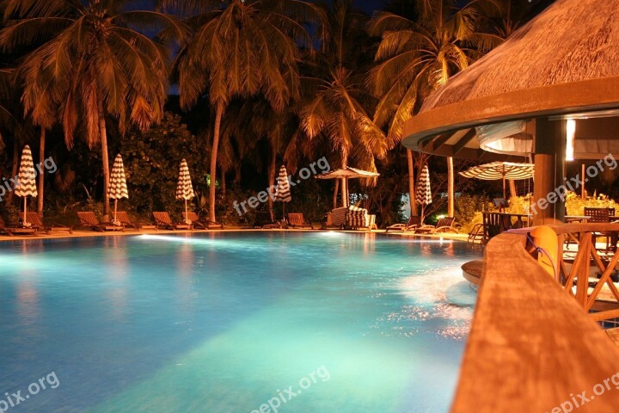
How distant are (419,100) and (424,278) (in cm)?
1660

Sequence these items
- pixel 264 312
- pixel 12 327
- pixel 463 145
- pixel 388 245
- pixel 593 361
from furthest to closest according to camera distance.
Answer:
pixel 388 245 → pixel 463 145 → pixel 264 312 → pixel 12 327 → pixel 593 361

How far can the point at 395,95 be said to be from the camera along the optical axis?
26.3 meters

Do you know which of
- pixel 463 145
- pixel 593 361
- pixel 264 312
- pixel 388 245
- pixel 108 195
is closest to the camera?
pixel 593 361

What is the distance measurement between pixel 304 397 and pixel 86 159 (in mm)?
25696

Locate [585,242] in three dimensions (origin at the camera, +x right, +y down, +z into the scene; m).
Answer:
(2.75, 0.36, 5.70)

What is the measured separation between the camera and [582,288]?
589cm

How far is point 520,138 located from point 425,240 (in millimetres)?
10539

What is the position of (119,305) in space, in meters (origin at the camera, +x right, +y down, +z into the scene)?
(-3.13, 1.63, 9.35)

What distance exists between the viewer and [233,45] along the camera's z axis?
25732 millimetres

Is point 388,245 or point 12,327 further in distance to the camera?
point 388,245

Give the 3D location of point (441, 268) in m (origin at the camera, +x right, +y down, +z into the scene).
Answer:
(3.24, 1.53, 14.05)

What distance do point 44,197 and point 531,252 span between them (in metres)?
27.7

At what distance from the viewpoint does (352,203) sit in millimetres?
35379

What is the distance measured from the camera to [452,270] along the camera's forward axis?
13.7 meters

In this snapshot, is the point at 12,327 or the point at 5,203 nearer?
the point at 12,327

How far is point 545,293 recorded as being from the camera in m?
1.70

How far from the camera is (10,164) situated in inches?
1099

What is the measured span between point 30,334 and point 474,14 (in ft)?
76.7

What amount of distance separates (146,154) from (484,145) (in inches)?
796

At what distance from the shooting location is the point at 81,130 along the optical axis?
26.3 metres

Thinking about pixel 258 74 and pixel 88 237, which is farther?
pixel 258 74

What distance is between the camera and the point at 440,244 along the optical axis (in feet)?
67.3
